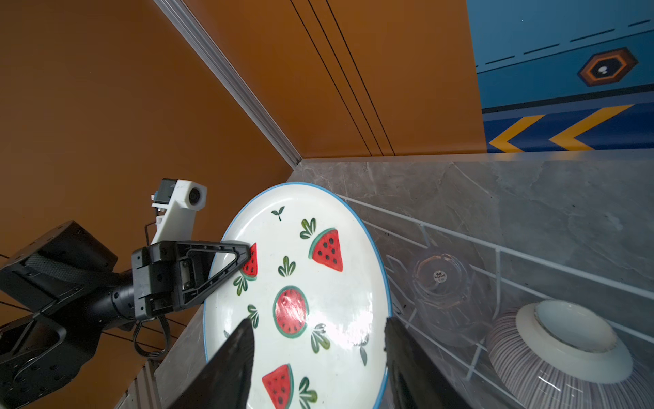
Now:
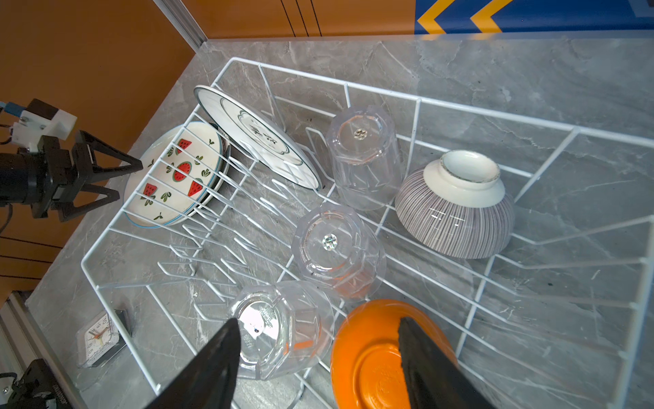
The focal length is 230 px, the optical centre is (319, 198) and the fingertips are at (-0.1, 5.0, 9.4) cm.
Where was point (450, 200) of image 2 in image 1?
[555, 366]
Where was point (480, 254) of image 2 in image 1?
out of view
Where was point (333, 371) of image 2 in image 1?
out of view
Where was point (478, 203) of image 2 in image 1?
[594, 376]
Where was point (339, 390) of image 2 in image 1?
out of view
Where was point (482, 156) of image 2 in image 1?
[591, 314]
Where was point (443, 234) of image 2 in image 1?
[555, 401]
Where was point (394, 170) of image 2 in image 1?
[481, 308]
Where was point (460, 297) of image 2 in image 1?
out of view
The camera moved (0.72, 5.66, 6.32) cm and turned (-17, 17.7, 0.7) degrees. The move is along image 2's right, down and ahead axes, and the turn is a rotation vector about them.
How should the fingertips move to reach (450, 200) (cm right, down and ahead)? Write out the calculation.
Same point in image 1: (555, 366)
Lens distortion: small, but non-square pixels can throw off triangulation
Estimated depth ≈ 20.3 cm
Right of the camera = (x - centre x) · depth / focal length = (450 - 319) · 20.3 / 230 = 11.6 cm
Down from the camera = (y - centre y) · depth / focal length = (200 - 198) · 20.3 / 230 = 0.2 cm
Offset = (right, down, depth) - fingertips = (11.6, 0.2, 20.3) - (-0.1, 5.0, 9.4) = (11.7, -4.8, 10.9) cm
Between the fingers? no
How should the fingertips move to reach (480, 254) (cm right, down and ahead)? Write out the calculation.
Same point in image 1: out of view, so can't triangulate
Estimated depth ≈ 20.5 cm
Right of the camera ≈ 14.4 cm
Down from the camera ≈ 4.7 cm
Offset = (right, down, depth) - fingertips = (14.4, 4.7, 20.5) - (-0.1, 5.0, 9.4) = (14.5, -0.3, 11.1) cm
Between the fingers? no
